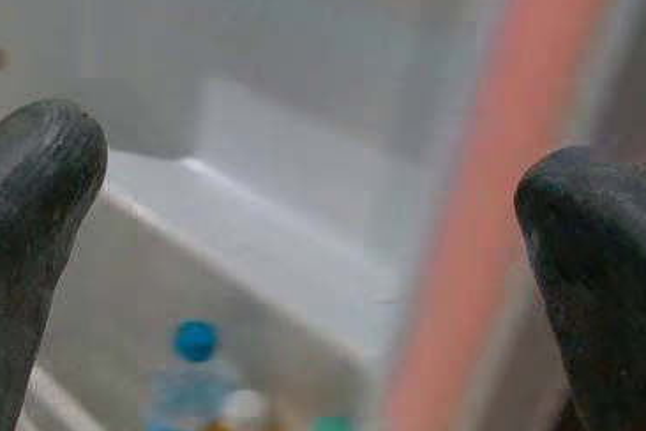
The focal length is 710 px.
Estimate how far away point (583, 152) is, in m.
0.09
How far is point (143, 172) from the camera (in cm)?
46.8
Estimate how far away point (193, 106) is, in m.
0.47
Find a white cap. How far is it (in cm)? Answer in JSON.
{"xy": [244, 414], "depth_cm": 46.6}
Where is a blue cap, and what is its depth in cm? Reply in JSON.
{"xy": [193, 343], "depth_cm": 48.7}
